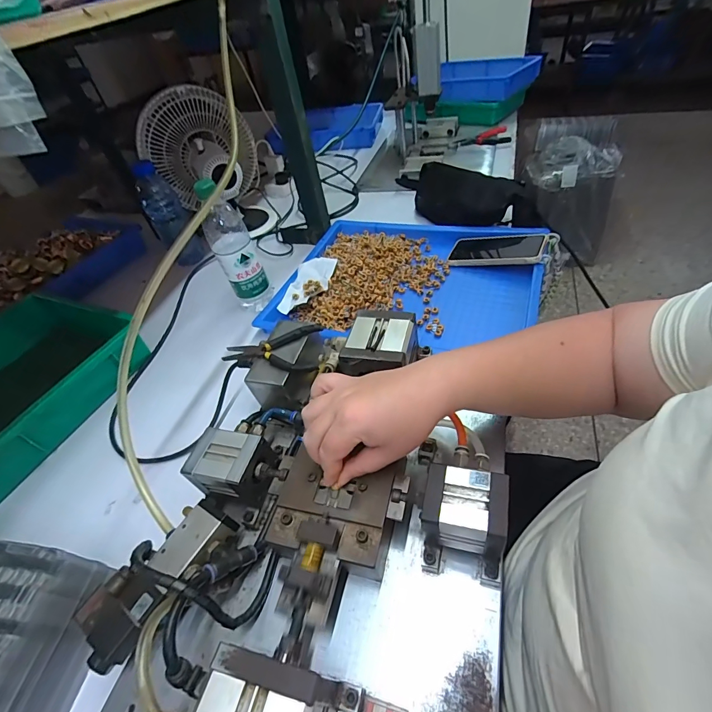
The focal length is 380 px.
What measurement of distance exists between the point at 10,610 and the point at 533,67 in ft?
5.661

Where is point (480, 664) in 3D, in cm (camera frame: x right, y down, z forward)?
(9.5, 23.5, 28.2)

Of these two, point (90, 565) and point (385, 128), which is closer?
point (90, 565)

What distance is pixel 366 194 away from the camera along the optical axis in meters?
0.981

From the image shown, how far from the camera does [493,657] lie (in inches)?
11.16

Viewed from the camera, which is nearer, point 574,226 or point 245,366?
point 245,366

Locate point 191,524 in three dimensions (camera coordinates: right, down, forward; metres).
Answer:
(-0.152, 0.156, 0.358)

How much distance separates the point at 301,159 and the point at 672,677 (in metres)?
0.788

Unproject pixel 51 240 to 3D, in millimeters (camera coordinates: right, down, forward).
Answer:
(-658, -252, 856)

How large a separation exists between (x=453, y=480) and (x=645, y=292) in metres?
1.795

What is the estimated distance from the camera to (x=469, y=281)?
659 millimetres

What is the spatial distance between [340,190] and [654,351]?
88.3 centimetres

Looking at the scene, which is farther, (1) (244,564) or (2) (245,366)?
(2) (245,366)

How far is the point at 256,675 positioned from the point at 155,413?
1.374 ft

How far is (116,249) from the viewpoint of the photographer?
87.3 centimetres

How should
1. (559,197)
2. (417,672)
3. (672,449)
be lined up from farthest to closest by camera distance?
(559,197), (417,672), (672,449)

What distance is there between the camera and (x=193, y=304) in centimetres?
73.2

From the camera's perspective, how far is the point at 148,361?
662mm

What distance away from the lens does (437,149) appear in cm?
112.2

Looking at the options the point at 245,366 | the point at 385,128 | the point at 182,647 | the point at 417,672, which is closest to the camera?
the point at 417,672

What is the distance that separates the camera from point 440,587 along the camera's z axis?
0.323m

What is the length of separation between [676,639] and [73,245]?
1089 millimetres

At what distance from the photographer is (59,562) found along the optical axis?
14.39 inches
